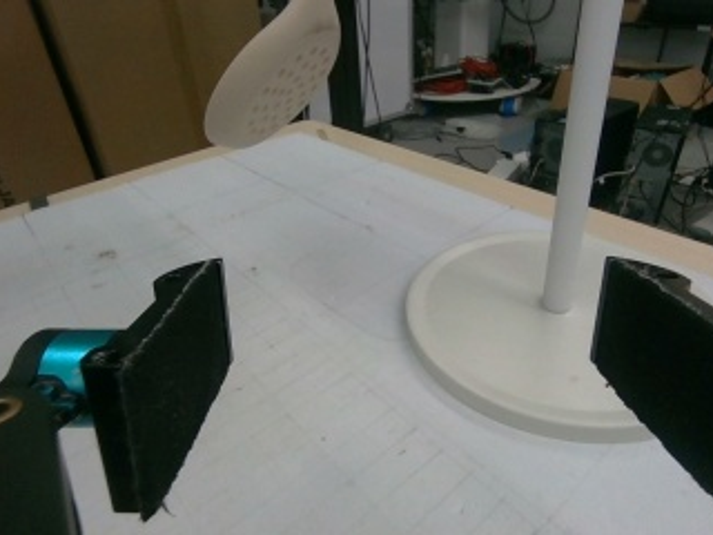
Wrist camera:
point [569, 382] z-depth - 27.4 cm
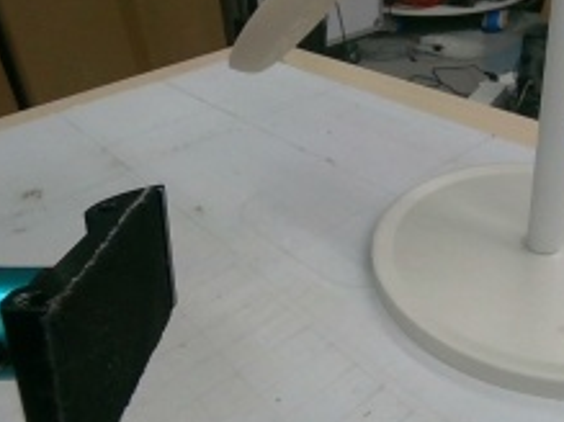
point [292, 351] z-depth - 30.3 cm
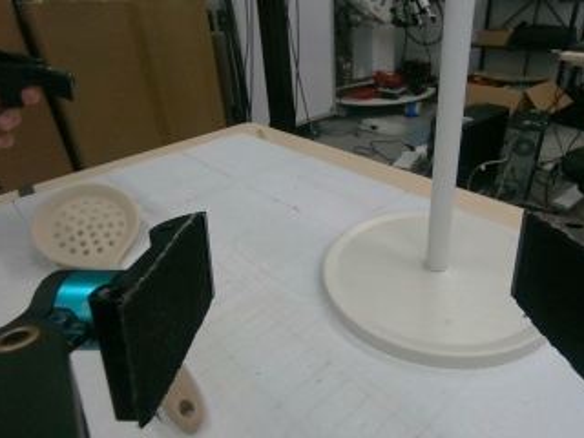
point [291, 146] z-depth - 70.4 cm
